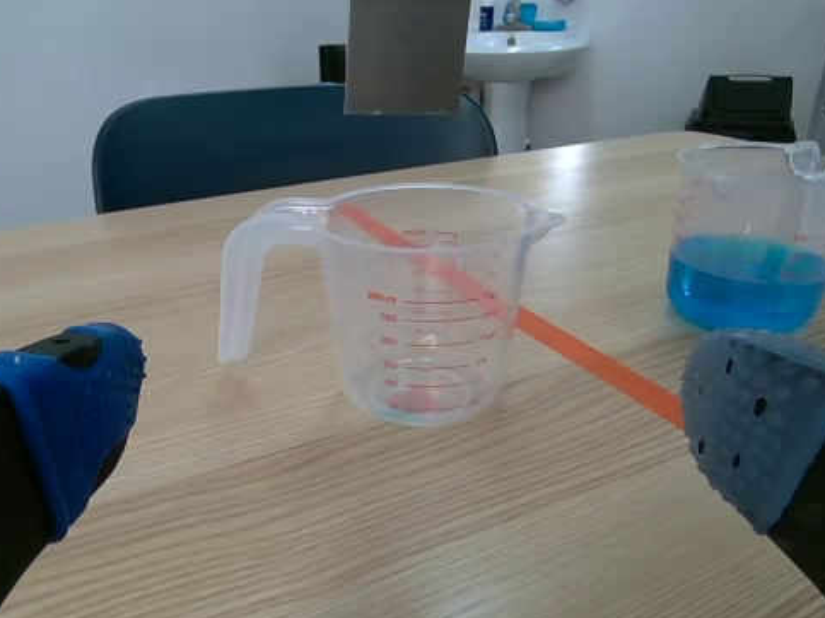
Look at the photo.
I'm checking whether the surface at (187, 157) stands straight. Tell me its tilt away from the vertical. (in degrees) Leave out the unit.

27

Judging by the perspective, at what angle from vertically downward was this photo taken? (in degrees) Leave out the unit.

65

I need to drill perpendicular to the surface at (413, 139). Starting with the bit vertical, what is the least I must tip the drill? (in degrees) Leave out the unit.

58

